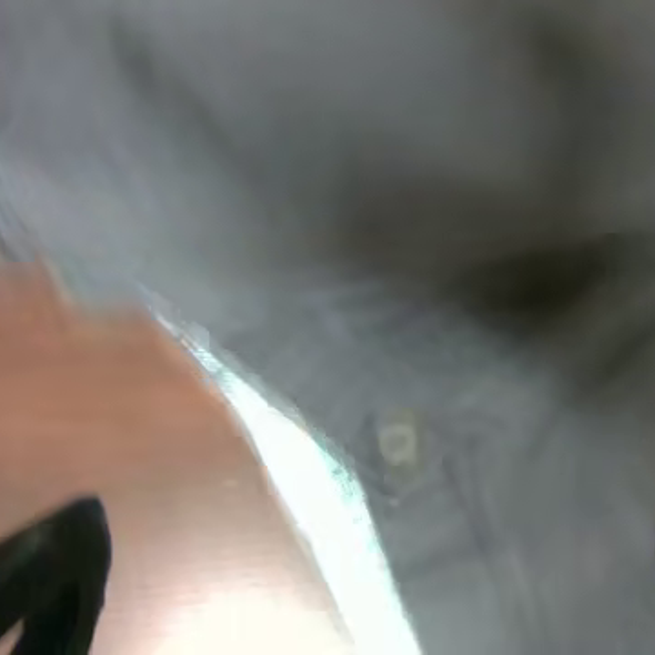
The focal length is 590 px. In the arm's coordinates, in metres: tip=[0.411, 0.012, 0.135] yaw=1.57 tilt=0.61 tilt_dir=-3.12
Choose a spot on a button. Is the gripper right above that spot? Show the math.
Button: pixel (397, 443)
Going straight down, the gripper lands at: (387, 478)
Gap right in the image ≈ 0.004 m
Gap up in the image ≈ 0.014 m
Image right, in the arm's axes = (cos(yaw), sin(yaw)) = (cos(1.57), sin(1.57)) = (0.001, 1.000)
Image up, in the arm's axes = (-sin(yaw), cos(yaw)) = (-1.000, 0.001)
Move = gap right × image right + gap up × image up = 0.004 × (0.001, 1.000) + 0.014 × (-1.000, 0.001) = (-0.014, 0.004) m
Goal = tip + move = (0.411, 0.012) + (-0.014, 0.004) = (0.397, 0.016) m
Distance to move = √((-0.014)² + 0.004²) = 0.015 m
Lined up (within 0.02 m)? 0.015 < 0.02, so yes
